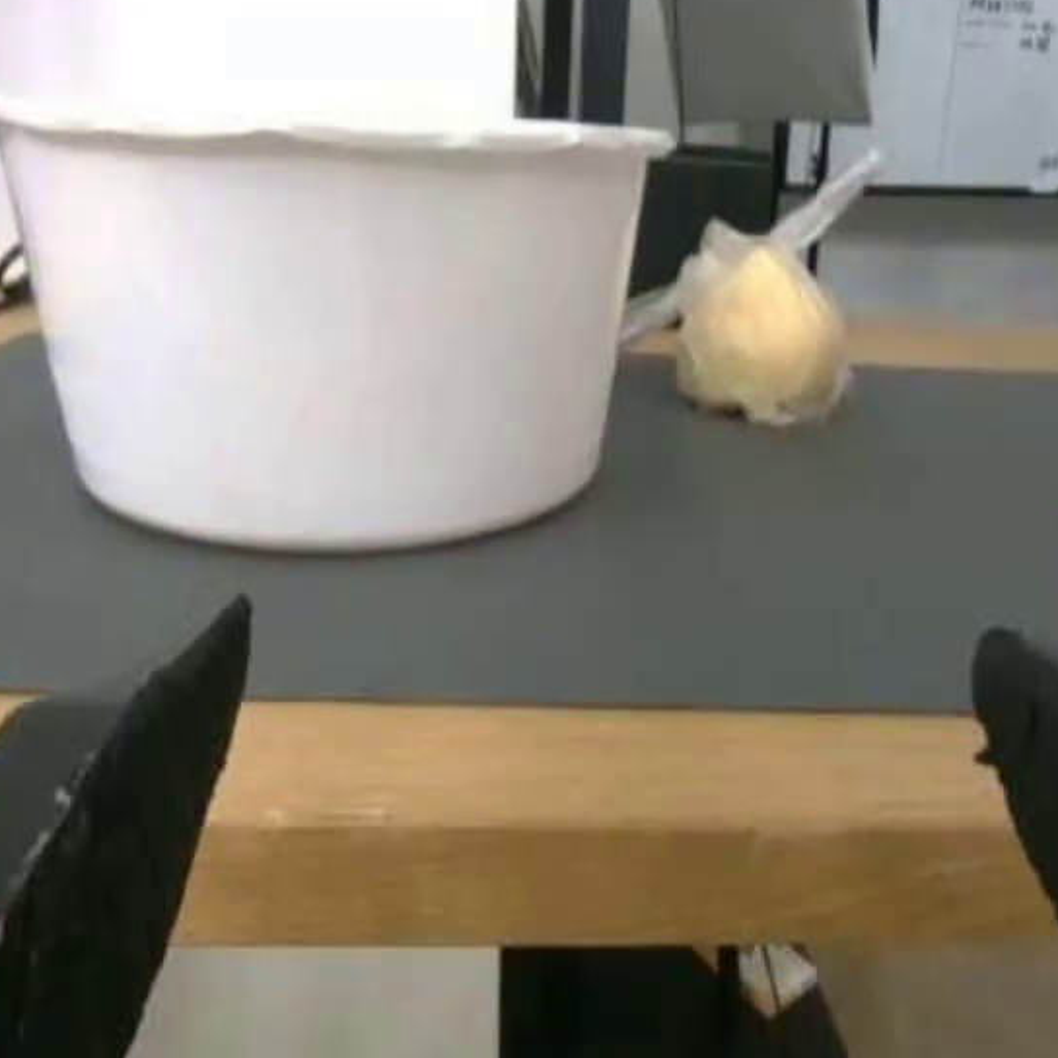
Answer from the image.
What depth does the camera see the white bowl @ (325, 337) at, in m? 0.241 m
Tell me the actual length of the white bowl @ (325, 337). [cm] 16.9 cm
